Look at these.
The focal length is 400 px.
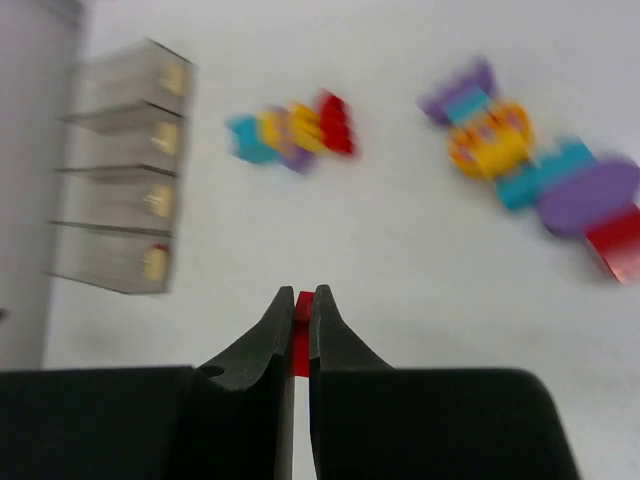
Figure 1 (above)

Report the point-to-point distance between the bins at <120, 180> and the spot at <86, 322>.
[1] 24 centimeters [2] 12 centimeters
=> 1
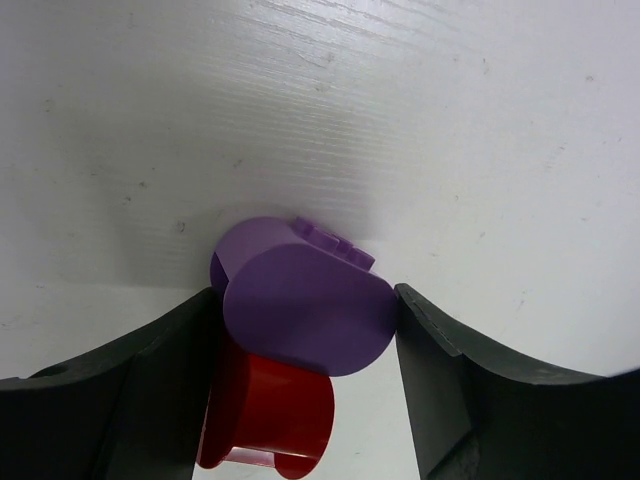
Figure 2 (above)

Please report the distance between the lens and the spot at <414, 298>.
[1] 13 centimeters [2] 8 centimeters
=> 1
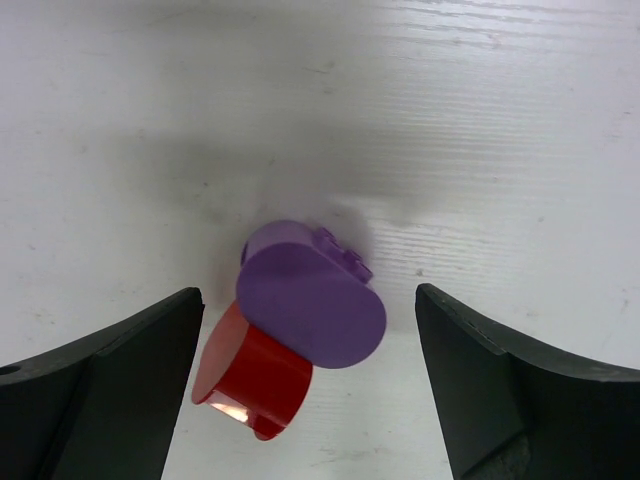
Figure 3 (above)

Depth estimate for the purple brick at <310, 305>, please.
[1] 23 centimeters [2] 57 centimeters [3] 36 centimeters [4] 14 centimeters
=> 4
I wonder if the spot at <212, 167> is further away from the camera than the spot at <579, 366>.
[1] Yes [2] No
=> 1
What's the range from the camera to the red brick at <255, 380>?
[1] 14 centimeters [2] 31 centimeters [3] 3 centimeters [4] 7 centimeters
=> 1
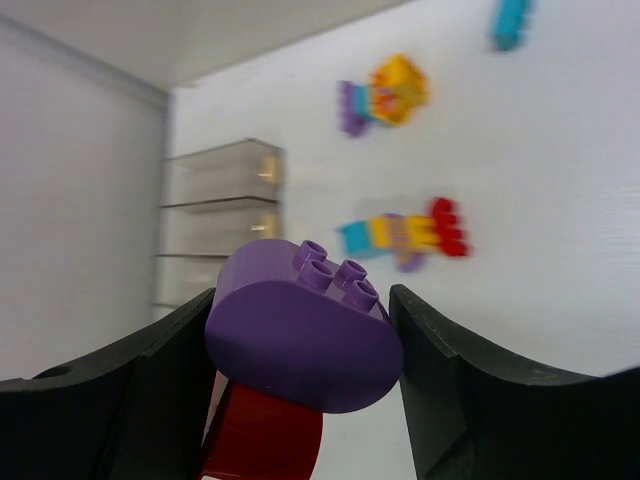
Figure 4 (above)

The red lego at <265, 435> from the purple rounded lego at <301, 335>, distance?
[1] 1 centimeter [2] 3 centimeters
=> 2
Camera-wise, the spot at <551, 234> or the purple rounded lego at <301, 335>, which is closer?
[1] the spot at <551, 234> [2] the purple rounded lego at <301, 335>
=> 2
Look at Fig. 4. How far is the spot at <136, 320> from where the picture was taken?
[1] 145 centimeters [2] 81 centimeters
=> 2
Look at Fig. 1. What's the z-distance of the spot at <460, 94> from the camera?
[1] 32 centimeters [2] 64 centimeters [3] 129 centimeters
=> 1
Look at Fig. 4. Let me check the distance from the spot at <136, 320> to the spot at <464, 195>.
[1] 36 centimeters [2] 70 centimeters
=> 2
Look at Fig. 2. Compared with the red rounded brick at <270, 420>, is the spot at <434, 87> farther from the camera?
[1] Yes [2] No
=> 1
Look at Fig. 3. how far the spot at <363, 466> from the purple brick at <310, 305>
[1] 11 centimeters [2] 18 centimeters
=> 2
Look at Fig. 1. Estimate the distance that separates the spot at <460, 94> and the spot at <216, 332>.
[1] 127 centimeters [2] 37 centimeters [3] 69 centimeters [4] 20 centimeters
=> 2
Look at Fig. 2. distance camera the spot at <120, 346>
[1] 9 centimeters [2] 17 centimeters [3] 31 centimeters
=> 1
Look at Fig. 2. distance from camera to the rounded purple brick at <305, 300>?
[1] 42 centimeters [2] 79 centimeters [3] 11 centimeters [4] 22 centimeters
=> 3
